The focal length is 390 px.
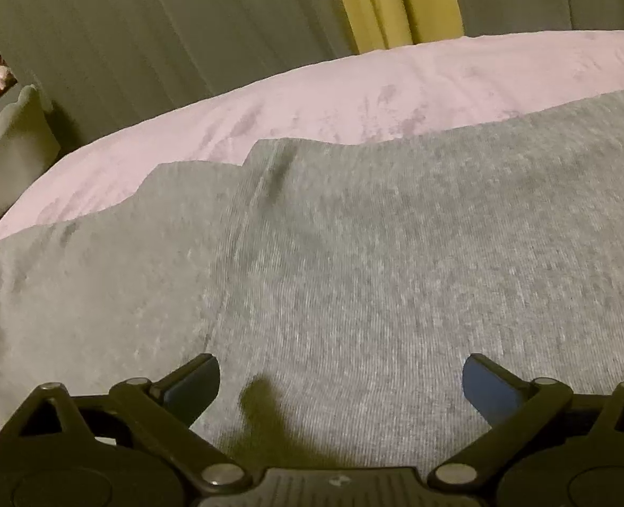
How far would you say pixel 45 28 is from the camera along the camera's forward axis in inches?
42.88

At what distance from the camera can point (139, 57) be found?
118.1 centimetres

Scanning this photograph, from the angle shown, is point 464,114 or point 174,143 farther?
point 174,143

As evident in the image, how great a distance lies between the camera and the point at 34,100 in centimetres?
119.1

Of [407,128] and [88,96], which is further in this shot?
[88,96]

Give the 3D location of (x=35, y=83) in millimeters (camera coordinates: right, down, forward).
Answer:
(-1231, -746, 1306)

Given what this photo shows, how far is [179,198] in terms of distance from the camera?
11.97 inches

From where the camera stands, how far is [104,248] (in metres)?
0.326

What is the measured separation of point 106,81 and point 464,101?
4.731 feet

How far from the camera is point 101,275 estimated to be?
305mm

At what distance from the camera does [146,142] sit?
480 mm

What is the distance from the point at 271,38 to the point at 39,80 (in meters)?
1.084

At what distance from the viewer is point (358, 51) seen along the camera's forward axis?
1078 mm

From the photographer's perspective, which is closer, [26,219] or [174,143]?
[174,143]

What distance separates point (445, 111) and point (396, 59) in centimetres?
14.5

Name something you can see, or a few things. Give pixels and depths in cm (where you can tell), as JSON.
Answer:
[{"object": "pink bed cover", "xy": [441, 66], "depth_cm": 35.2}, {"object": "grey pants", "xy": [388, 246]}]

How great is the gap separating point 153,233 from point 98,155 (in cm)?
35.6

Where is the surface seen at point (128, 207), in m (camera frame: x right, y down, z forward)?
(-0.171, -0.043, 0.338)
